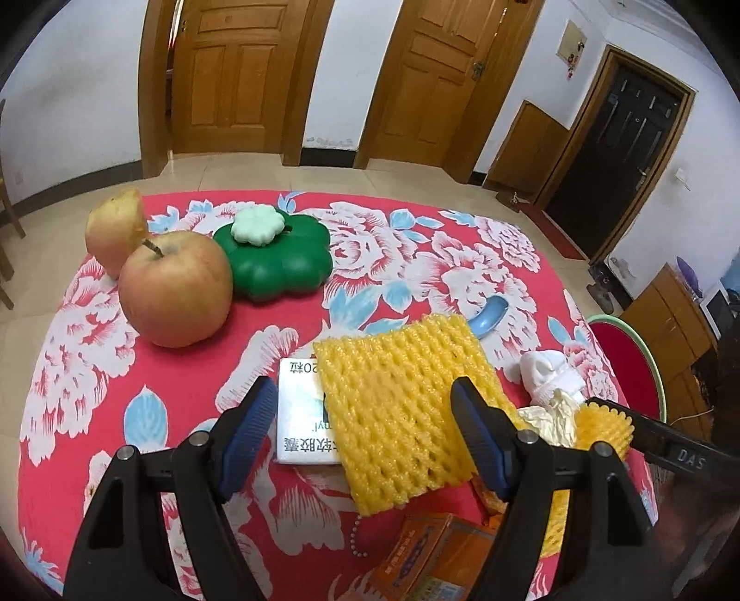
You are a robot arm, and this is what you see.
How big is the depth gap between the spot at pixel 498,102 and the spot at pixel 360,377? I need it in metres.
about 1.38m

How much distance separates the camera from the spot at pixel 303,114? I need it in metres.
about 1.31m

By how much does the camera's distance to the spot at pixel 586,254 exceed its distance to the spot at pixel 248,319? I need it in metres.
about 1.83m

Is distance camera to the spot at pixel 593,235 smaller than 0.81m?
no

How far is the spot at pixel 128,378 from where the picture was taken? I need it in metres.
about 0.12m

